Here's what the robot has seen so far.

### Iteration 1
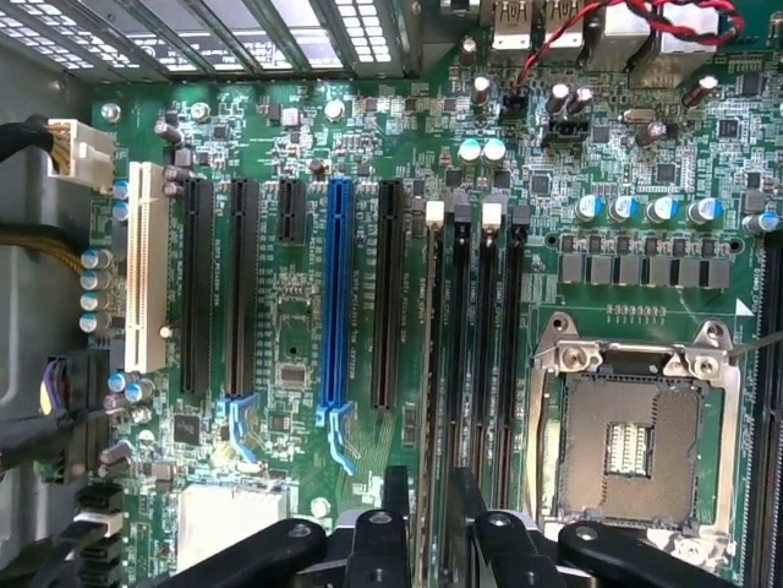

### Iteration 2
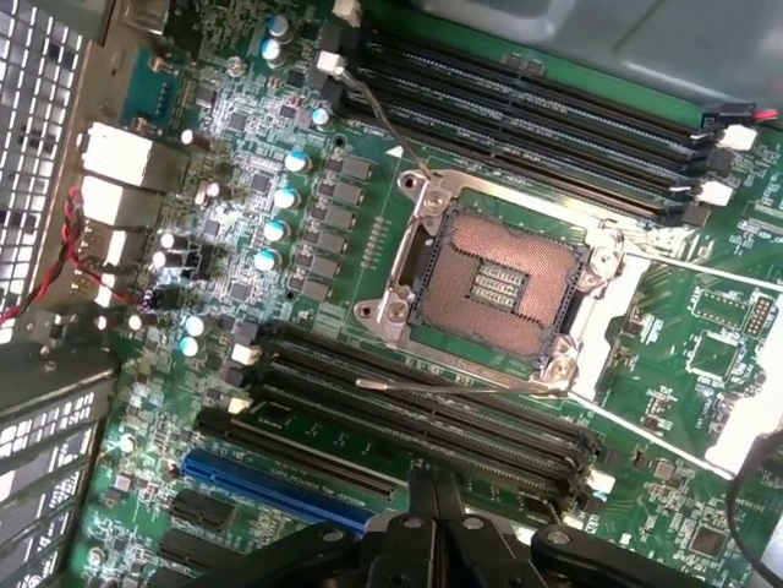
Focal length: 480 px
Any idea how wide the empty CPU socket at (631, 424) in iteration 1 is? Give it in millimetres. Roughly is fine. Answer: 48 mm
